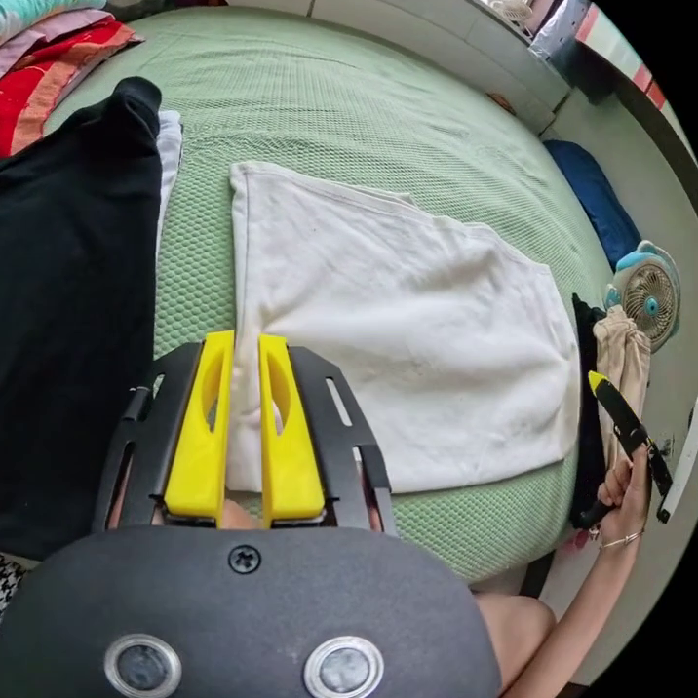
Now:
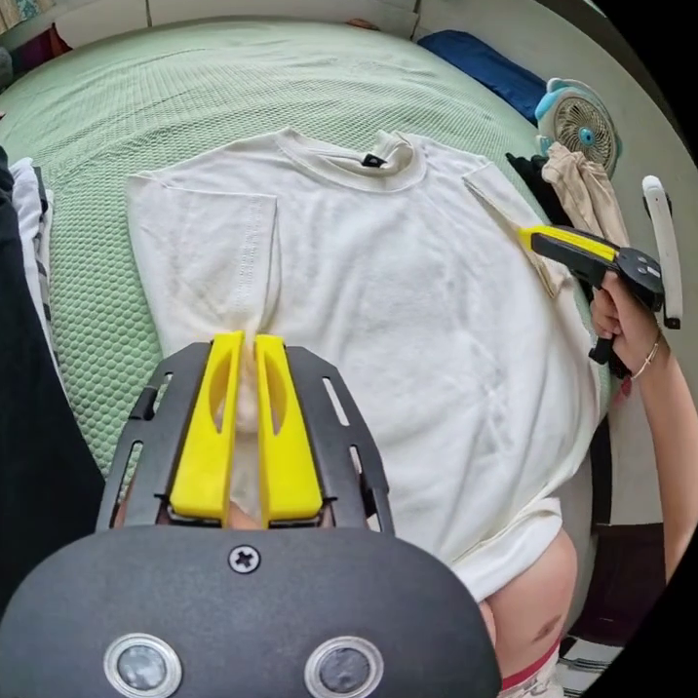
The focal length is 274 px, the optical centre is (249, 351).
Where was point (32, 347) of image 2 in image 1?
[142, 303]
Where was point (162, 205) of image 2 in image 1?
[282, 218]
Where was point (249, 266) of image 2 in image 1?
[334, 307]
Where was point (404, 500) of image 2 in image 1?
hidden
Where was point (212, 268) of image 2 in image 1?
[305, 296]
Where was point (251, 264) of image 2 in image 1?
[336, 306]
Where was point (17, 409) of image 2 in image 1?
[104, 346]
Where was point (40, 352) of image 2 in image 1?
[147, 310]
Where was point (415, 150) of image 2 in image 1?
[501, 259]
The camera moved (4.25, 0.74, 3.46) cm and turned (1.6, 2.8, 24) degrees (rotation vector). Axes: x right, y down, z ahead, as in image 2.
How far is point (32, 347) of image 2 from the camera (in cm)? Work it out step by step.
Same point in image 1: (142, 303)
Lens distortion: too large to triangulate
Depth ≈ 12.9 cm
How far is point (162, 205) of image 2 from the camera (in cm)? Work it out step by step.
Same point in image 1: (282, 218)
Lens distortion: too large to triangulate
Depth ≈ 21.2 cm
